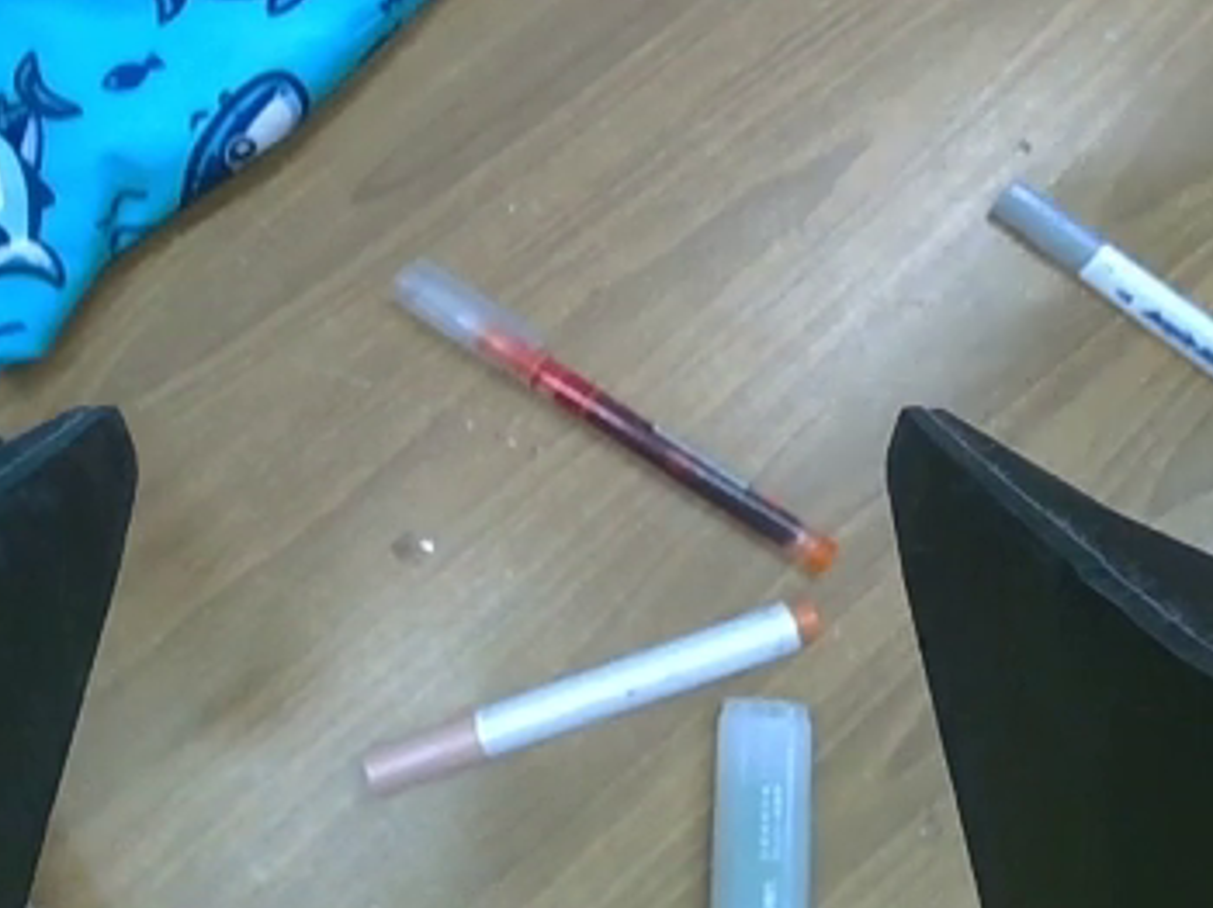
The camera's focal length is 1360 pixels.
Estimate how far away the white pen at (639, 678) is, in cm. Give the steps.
Actual size ≈ 12.3 cm
Opposite edges: (364, 775), (816, 617)
Apparent size = √((816 − 364)² + (775 − 617)²) = 479 px
Distance from the camera = focal length × actual size / apparent size = 1360 × 12.3 / 479 = 34.9 cm
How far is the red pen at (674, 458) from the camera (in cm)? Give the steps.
Actual size ≈ 14.1 cm
Opposite edges: (403, 278), (830, 562)
Apparent size = √((830 − 403)² + (562 − 278)²) = 513 px
Distance from the camera = focal length × actual size / apparent size = 1360 × 14.1 / 513 = 37.4 cm
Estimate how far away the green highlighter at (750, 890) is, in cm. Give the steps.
Actual size ≈ 2.5 cm
Opposite edges: (708, 890), (812, 892)
Apparent size = √((812 − 708)² + (892 − 890)²) = 104 px
Distance from the camera = focal length × actual size / apparent size = 1360 × 2.5 / 104 = 32.7 cm
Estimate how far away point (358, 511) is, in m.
0.374
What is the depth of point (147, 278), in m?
0.397
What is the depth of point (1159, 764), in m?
0.084
